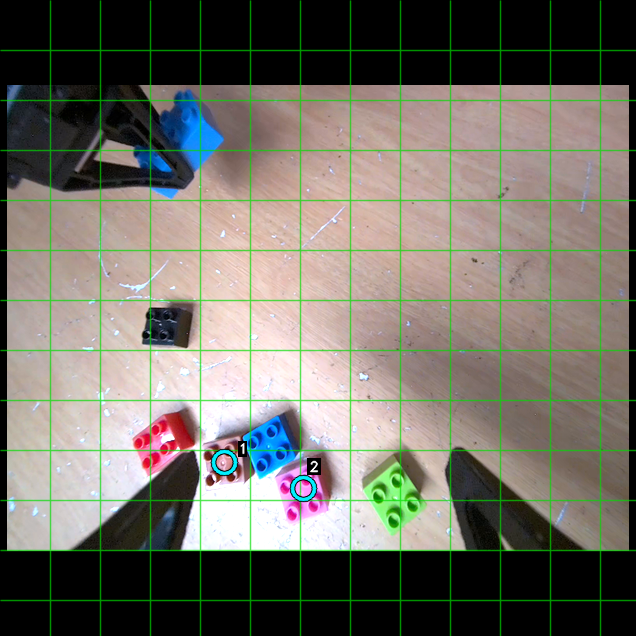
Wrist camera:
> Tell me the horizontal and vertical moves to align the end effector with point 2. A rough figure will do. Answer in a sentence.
The sideways and vertical offset from the gripper's axis to point 2 is 1 cm left and 10 cm down.
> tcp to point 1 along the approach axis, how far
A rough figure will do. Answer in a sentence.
Moving straight along its axis, the tool tip reaches the level of point 1 after 7 cm.
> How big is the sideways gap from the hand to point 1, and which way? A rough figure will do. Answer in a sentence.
Taken left-right from the claw, point 1 is located 7 cm left.
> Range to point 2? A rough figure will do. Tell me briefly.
The range from the camera to point 2 is 19 cm.
